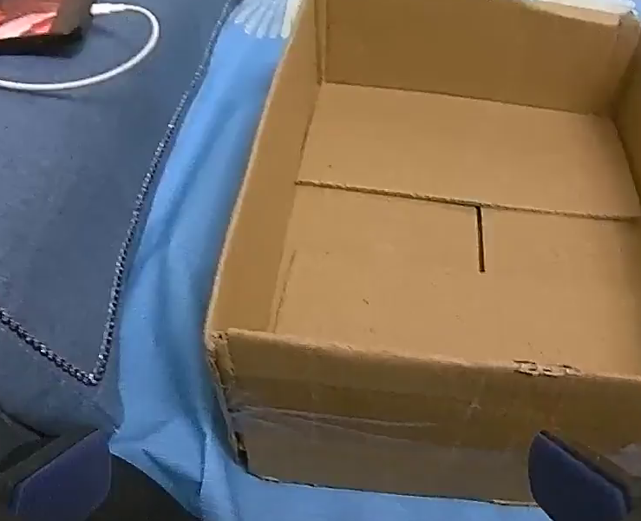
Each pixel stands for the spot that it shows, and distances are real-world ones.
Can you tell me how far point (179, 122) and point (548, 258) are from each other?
1.056 ft

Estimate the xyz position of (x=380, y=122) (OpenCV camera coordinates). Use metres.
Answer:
(0.049, -0.113, 0.522)

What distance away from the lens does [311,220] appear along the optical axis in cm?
45.3

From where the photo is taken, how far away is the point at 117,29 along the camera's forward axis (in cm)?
42.2

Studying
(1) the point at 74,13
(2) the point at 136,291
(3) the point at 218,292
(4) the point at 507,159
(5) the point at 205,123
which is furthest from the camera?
(5) the point at 205,123

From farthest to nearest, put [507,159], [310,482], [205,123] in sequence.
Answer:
1. [205,123]
2. [507,159]
3. [310,482]

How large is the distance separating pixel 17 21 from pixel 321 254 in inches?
10.45

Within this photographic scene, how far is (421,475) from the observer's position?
1.095 ft

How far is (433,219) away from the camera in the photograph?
1.494ft

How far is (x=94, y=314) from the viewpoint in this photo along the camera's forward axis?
14.83 inches

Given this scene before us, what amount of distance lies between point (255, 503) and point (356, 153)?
0.275 metres

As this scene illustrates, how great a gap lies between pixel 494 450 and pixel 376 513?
87 mm

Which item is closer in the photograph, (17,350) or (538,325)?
(17,350)

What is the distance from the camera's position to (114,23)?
1.393 feet

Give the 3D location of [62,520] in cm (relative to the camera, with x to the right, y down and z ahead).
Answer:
(-4.9, 4.9, 10.9)

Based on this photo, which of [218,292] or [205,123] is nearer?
[218,292]

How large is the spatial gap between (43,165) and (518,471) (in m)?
0.316

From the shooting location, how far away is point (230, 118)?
56.9 cm

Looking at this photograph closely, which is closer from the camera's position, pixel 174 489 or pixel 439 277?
pixel 174 489

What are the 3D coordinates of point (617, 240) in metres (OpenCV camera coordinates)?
(0.218, -0.016, 0.439)

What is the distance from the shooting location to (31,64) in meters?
0.376

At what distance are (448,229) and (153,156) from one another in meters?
0.231

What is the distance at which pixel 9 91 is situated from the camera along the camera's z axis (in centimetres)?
35.9
